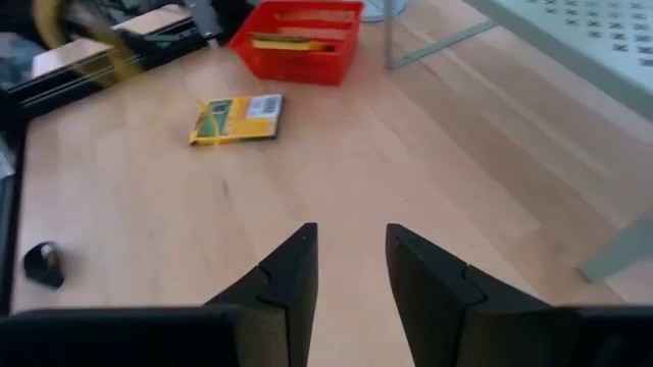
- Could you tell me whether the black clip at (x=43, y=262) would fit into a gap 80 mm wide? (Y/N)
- Y
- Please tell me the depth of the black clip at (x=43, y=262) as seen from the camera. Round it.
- about 13 in
